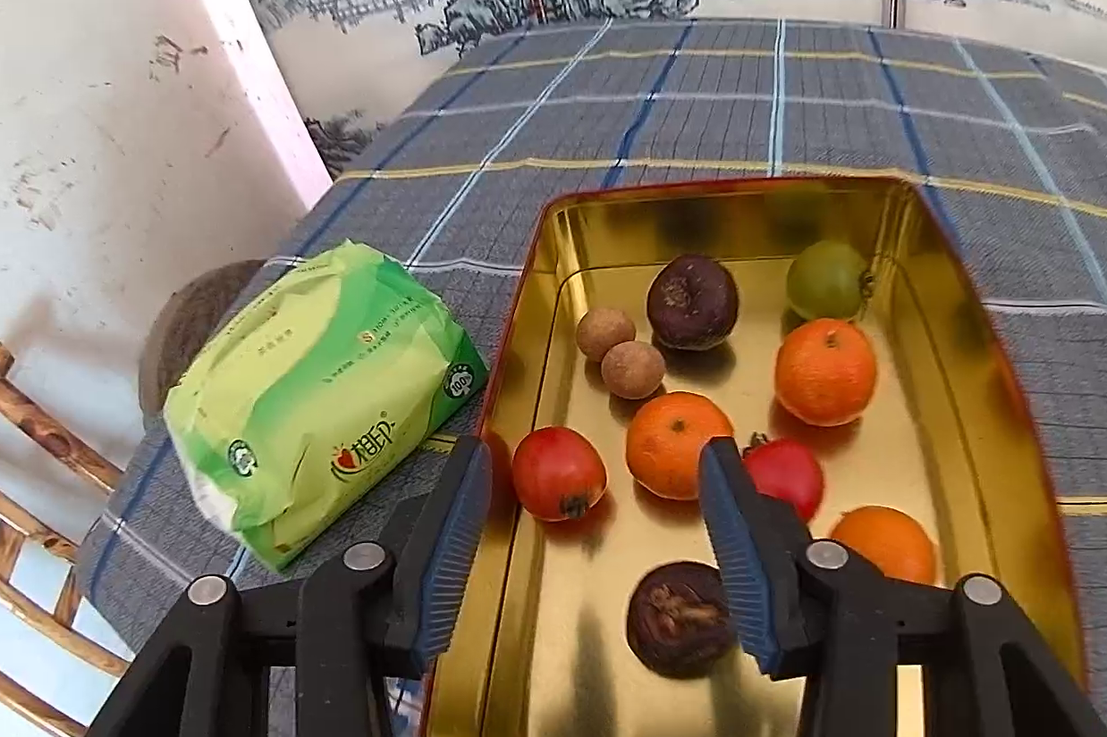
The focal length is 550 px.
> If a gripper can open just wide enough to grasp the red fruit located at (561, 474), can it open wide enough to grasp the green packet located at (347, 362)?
no
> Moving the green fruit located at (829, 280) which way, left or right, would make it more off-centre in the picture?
right
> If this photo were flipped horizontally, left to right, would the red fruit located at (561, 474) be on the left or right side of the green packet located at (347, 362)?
left
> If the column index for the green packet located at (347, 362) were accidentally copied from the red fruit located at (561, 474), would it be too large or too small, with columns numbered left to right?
too large
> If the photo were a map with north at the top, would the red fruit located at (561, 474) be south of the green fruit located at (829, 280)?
yes
